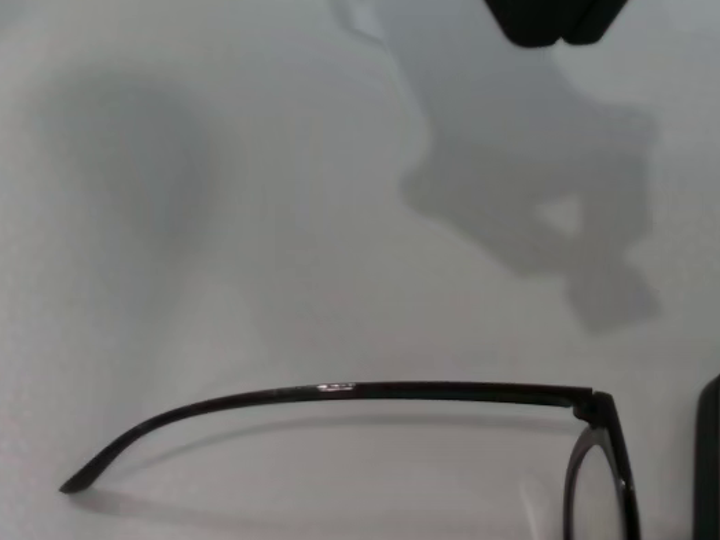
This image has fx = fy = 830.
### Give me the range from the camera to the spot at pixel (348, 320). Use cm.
26.6 cm

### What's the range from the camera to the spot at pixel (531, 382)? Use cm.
26.3 cm

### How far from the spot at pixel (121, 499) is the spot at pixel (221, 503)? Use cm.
2.7 cm

